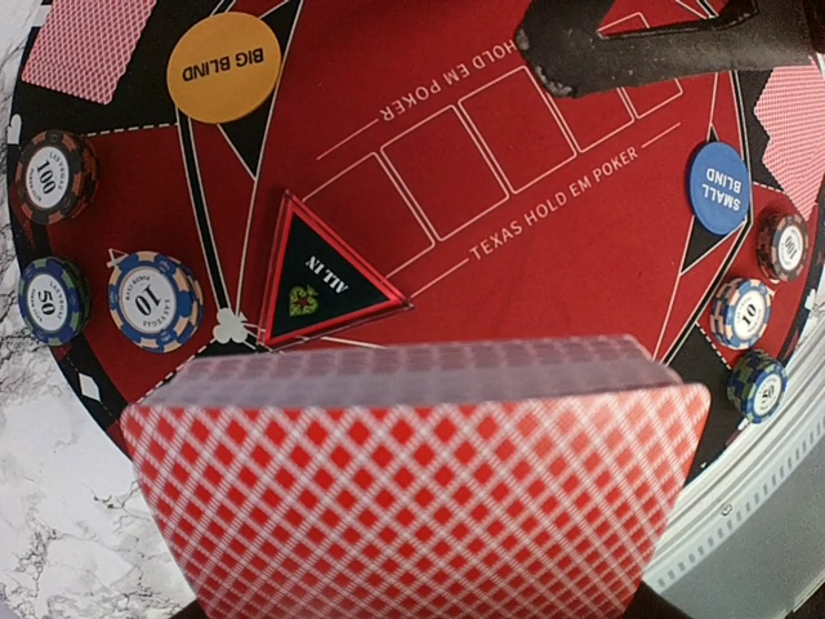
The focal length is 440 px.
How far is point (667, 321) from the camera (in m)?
0.201
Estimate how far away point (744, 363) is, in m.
0.211
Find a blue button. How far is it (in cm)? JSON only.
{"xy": [719, 177], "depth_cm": 18.1}
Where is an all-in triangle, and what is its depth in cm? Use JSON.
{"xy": [325, 289], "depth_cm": 17.1}
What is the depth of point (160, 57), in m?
0.139
